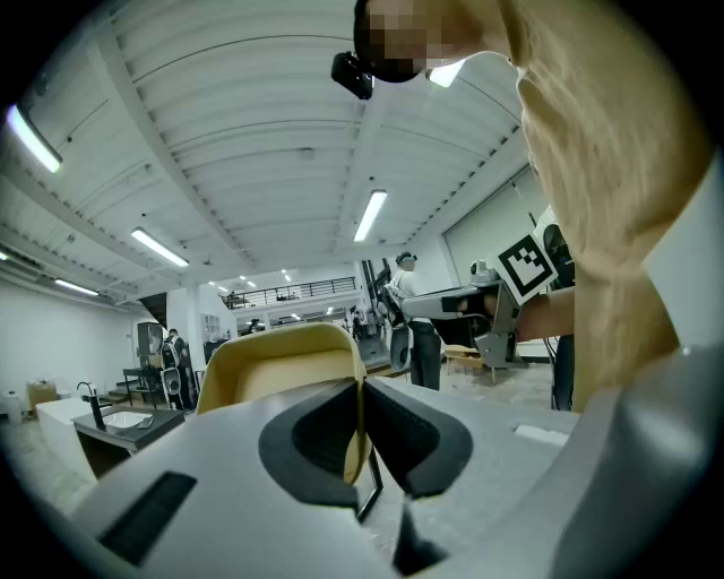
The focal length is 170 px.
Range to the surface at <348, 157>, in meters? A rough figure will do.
Around 1.90 m.
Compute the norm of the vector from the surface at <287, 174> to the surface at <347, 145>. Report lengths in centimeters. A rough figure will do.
Looks like 82 cm.
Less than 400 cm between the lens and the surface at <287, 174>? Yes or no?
yes
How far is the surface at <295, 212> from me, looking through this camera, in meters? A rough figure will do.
I'd estimate 2.58 m.
